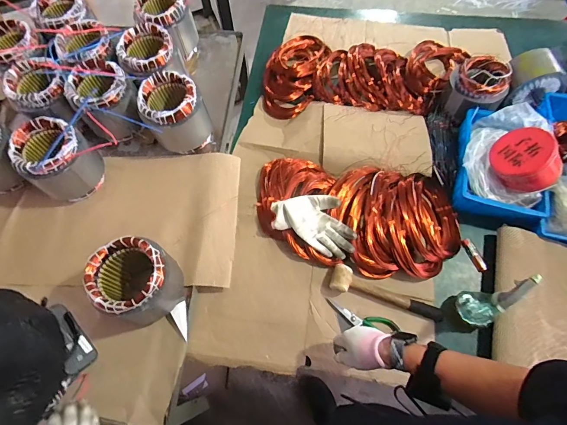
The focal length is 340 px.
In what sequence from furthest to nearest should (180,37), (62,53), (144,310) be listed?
1. (180,37)
2. (62,53)
3. (144,310)

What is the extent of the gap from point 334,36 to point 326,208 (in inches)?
28.58

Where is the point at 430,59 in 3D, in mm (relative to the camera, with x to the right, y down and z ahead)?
(487, -510, 1129)

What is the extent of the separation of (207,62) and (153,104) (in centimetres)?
30.2

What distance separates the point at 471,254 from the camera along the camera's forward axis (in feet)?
2.81

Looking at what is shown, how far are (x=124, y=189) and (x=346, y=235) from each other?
1.940 feet

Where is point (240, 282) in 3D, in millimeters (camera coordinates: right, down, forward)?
(-103, 171, 823)

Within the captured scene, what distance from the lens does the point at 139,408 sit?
2.251 feet

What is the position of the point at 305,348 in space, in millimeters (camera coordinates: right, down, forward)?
(51, 309, 770)

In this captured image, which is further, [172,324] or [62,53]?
[62,53]

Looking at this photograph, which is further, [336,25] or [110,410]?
[336,25]

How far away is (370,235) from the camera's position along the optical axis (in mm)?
828

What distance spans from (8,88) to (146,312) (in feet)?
2.31

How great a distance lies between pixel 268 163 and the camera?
91.3cm

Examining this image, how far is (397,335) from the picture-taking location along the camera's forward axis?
0.60 metres

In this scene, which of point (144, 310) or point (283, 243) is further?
point (283, 243)

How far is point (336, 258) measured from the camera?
0.83 m

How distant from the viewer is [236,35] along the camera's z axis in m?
1.14

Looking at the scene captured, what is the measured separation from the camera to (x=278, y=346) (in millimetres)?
776

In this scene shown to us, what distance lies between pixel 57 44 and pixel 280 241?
2.617 ft

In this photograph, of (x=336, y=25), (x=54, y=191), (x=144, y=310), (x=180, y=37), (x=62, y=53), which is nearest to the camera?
(x=144, y=310)

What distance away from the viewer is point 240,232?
2.868 feet

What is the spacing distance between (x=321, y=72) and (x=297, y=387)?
1.24m
